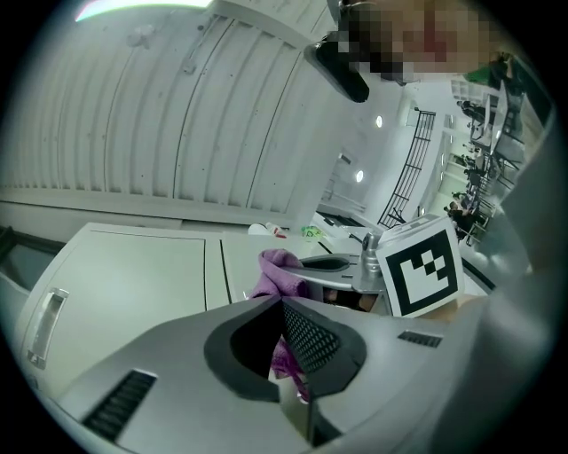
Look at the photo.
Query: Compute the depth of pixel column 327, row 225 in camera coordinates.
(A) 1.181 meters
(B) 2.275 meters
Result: B
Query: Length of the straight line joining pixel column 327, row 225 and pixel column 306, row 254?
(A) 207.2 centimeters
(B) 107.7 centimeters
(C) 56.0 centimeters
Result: A
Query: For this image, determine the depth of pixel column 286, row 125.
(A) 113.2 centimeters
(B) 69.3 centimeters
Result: A
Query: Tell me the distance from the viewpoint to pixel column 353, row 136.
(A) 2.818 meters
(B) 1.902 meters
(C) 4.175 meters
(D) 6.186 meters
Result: C
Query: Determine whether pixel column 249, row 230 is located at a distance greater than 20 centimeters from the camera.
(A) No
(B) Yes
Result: B
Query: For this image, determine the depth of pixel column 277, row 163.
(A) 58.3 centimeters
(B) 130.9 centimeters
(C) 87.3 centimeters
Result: B
